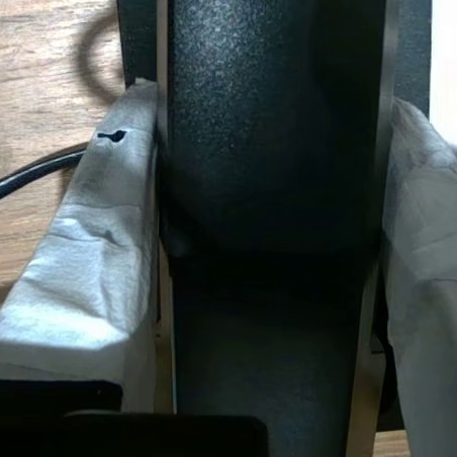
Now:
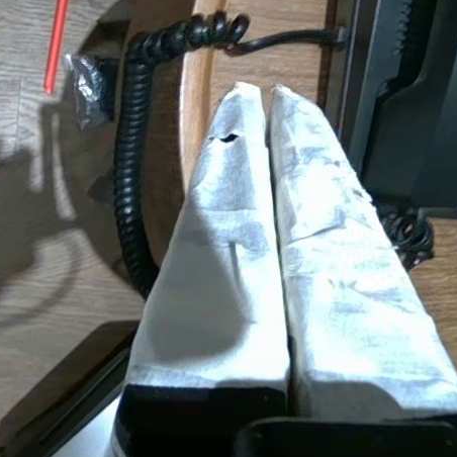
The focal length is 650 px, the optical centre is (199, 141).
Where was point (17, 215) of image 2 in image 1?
hidden
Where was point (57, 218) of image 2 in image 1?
hidden
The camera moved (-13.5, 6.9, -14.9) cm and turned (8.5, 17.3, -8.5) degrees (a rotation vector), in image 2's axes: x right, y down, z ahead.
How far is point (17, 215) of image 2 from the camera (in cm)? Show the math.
In image 1: hidden, so can't triangulate
Estimated depth ≈ 87.5 cm
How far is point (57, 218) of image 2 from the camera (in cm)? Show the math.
In image 1: hidden, so can't triangulate
Estimated depth ≈ 89.3 cm
